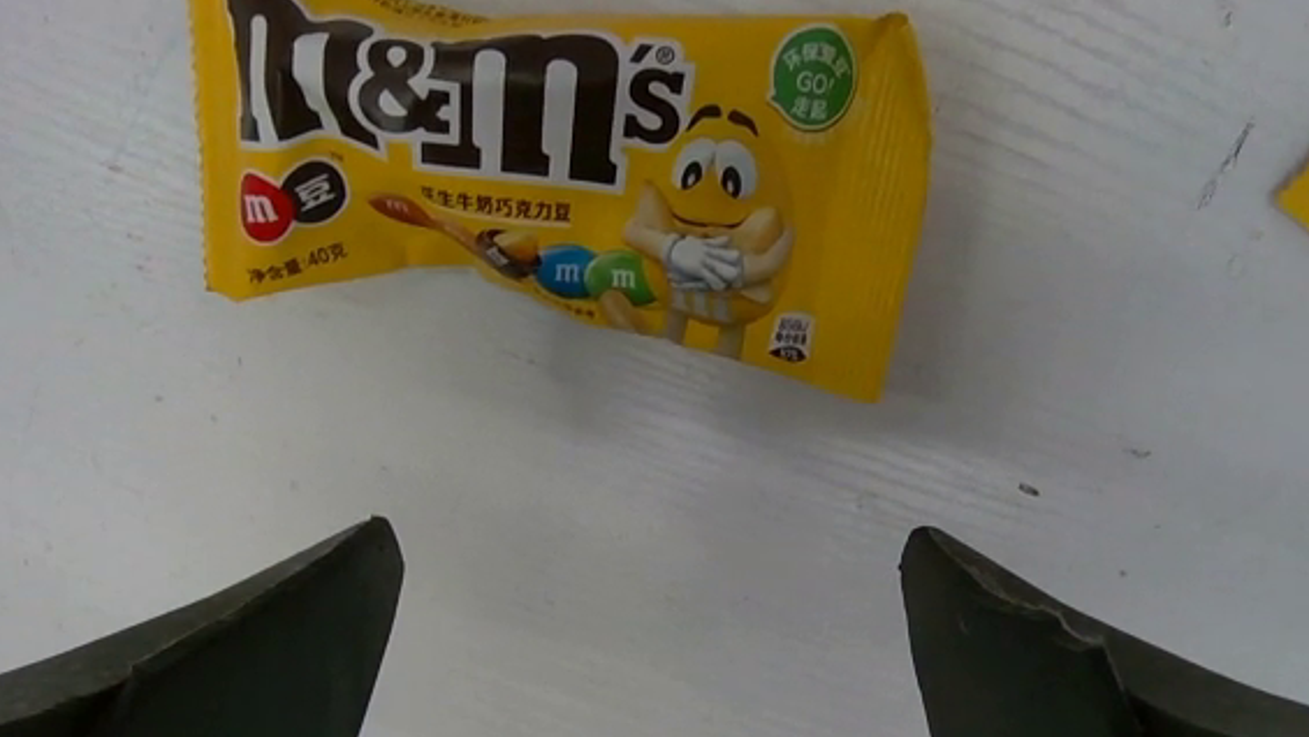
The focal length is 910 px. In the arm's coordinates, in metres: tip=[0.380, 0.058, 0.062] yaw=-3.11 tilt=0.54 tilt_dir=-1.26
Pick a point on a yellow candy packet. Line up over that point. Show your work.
Yellow candy packet: at (698, 181)
Where the gripper would land: (692, 445)
Error right in the picture ≈ 0.003 m
Error up in the picture ≈ 0.055 m
Picture right, in the arm's axes = (cos(yaw), sin(yaw)) = (cos(-3.11), sin(-3.11)) = (-1.000, -0.032)
Picture up, in the arm's axes = (-sin(yaw), cos(yaw)) = (0.032, -1.000)
Move = error right × picture right + error up × picture up = 0.003 × (-1.000, -0.032) + 0.055 × (0.032, -1.000) = (-0.001, -0.055) m
Goal = tip + move = (0.380, 0.058) + (-0.001, -0.055) = (0.379, 0.003) m
Distance to move = √((-0.001)² + (-0.055)²) = 0.055 m
Lined up before moving (within 0.02 m)? 0.055 ≥ 0.02, so no
